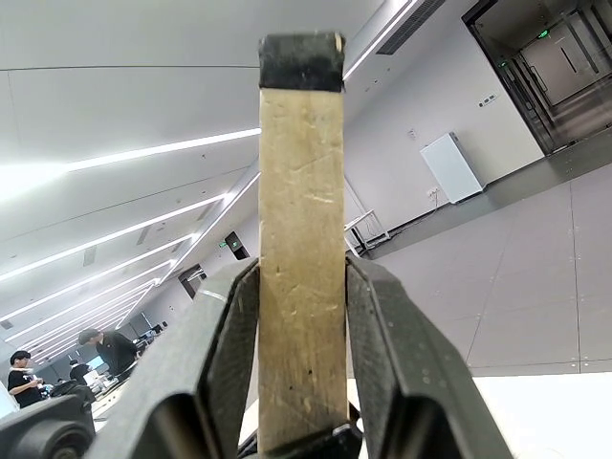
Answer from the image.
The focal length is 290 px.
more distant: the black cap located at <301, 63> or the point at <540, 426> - The point at <540, 426>.
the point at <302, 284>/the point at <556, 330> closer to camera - The point at <302, 284>.
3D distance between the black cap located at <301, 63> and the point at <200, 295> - 80 mm.
